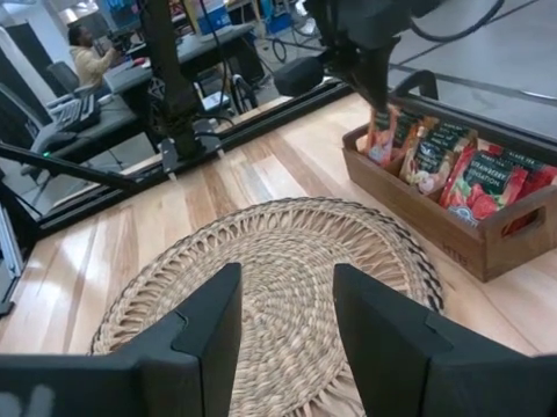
(1) Please tell me whether the spot at (189, 316) or the spot at (536, 19) is farther from the camera.
A. the spot at (189, 316)
B. the spot at (536, 19)
Solution: B. the spot at (536, 19)
(2) how far is the spot at (491, 390) from the spot at (353, 255) in real life
A. 934 mm
B. 582 mm
C. 226 mm
D. 362 mm
Solution: D. 362 mm
(3) the depth at the spot at (391, 155)?
A. 958 mm
B. 458 mm
C. 662 mm
Solution: B. 458 mm
(4) Which of the spot at (353, 255) and the spot at (106, 285) is at the front, depth-wise?
A. the spot at (106, 285)
B. the spot at (353, 255)
Solution: B. the spot at (353, 255)
(5) From this vantage point, how far off is the spot at (491, 390)?
A. 91 mm
B. 25 mm
C. 48 mm
Solution: C. 48 mm
(6) Please tell me the depth of the spot at (420, 218) as seen from the camera.
A. 396 mm
B. 256 mm
Solution: A. 396 mm
